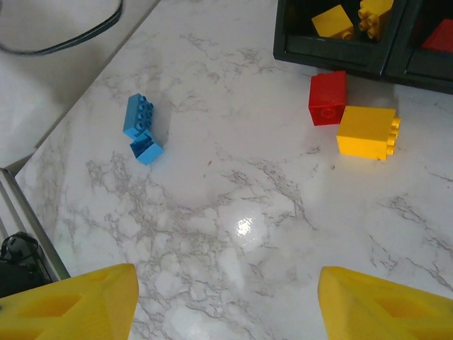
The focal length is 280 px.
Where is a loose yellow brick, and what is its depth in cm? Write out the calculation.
Position in the image: (367, 132)
Edge pixels: (365, 157), (370, 107)
Span in pixels = sqrt((370 - 365)^2 + (157 - 107)^2) = 50 px
Real span: about 4.3 cm
Depth = focal length * real span / span in pixels = 280 * 4.3 / 50 = 24.1 cm
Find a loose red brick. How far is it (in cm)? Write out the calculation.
Position in the image: (328, 97)
Edge pixels: (327, 74), (327, 125)
Span in pixels = 125 - 74 = 51 px
Real span: about 4.8 cm
Depth = focal length * real span / span in pixels = 280 * 4.8 / 51 = 26.4 cm
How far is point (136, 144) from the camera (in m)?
0.364
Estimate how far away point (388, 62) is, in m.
0.232
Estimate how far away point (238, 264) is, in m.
0.256
